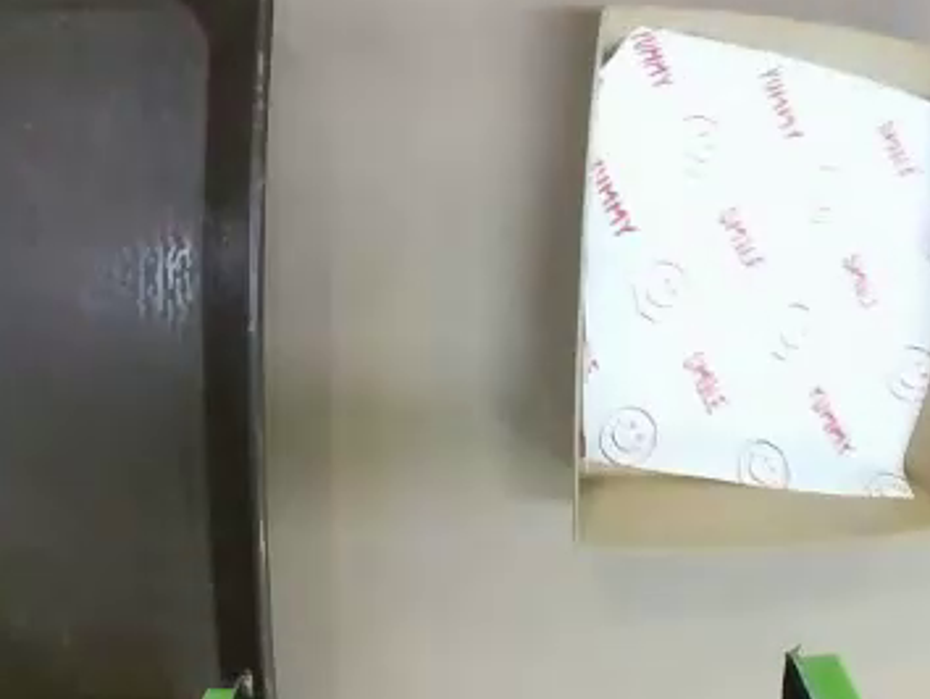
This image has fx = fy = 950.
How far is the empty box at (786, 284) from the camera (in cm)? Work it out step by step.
Actual size ≈ 15.0 cm
Endpoints: (773, 543), (800, 23)
Size in the image = √((800 − 773)² + (543 − 23)²) = 521 px
Depth = focal length × actual size / size in the image = 950 × 15.0 / 521 = 27.4 cm
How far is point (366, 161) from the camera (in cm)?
25.2
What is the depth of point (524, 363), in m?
0.272
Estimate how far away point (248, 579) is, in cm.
25.4
